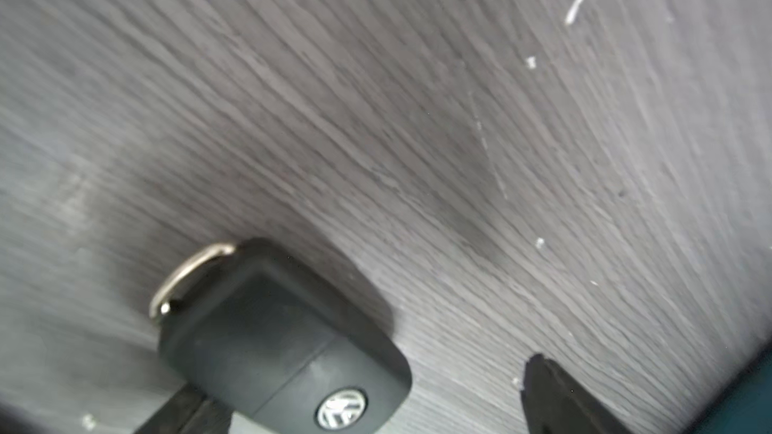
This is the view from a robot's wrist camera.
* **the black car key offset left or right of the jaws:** Left: 2.3 centimeters.
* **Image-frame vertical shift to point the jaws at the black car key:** Up.
